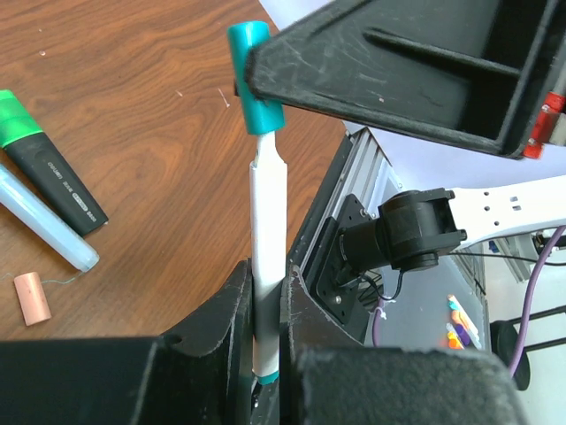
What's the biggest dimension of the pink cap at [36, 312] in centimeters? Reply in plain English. The length of the pink cap at [36, 312] is about 3.0 cm.
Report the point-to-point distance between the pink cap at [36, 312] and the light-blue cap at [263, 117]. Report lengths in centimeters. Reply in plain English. Measured point to point, the pink cap at [36, 312] and the light-blue cap at [263, 117] are 19.9 cm apart.
